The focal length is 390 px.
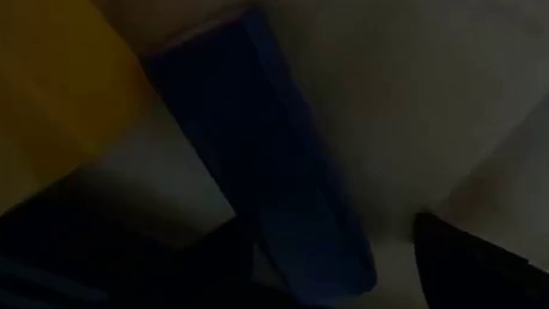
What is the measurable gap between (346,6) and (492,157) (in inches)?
1.89

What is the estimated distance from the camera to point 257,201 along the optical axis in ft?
0.278

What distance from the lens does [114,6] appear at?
0.245 ft

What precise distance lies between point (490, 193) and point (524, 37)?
37mm

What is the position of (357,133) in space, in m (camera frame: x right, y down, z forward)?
(0.018, -0.005, 0.084)

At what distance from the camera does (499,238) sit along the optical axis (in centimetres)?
9.7

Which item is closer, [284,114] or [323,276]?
[284,114]

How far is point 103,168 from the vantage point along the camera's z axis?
0.308 ft

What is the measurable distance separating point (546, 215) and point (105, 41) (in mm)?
107

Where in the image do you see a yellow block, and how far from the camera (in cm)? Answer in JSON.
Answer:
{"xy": [7, 77], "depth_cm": 5.8}

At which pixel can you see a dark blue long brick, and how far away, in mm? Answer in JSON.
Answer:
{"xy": [272, 172], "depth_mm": 81}

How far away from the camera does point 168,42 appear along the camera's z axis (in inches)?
2.89

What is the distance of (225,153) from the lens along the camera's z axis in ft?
0.260

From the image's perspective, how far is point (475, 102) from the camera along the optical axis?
0.078 metres

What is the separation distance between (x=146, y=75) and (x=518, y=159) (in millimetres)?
83

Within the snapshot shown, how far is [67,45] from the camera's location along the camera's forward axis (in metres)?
0.065

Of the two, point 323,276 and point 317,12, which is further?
point 323,276

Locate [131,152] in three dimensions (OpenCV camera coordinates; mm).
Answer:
(-33, 0, 90)
